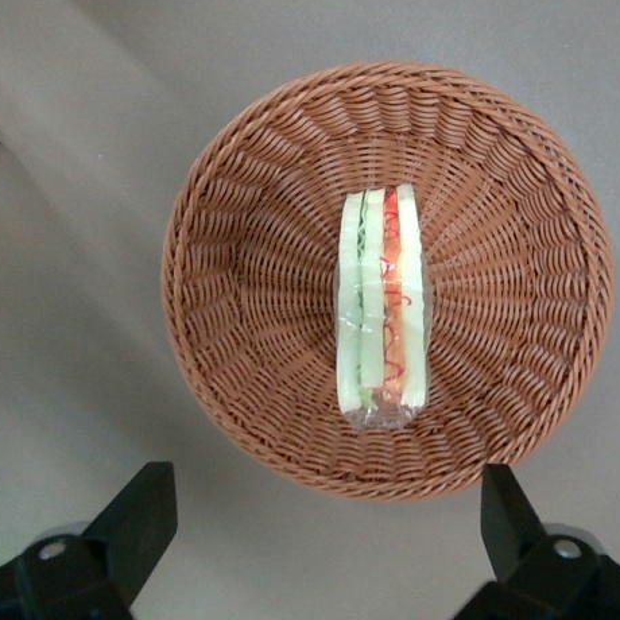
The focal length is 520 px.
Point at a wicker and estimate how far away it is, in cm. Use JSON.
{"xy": [330, 461], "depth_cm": 38.4}
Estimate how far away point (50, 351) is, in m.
0.425
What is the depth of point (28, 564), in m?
0.099
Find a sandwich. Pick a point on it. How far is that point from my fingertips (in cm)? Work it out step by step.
Where the fingertips would meet: pixel (332, 471), depth ≈ 16.3 cm
Sandwich: pixel (382, 317), depth ≈ 29.4 cm
Forward = object depth - fingertip depth = 29.4 - 16.3 = 13.1 cm
Right of the fingertips ≈ 1.8 cm
Down from the fingertips ≈ -4.5 cm
Straight-line distance = sqrt(forward^2 + right^2 + down^2) = sqrt(13.1^2 + 1.8^2 + (-4.5)^2) = 14.0 cm
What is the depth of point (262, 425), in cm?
38.0
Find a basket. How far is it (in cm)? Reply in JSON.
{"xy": [248, 283], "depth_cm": 38.9}
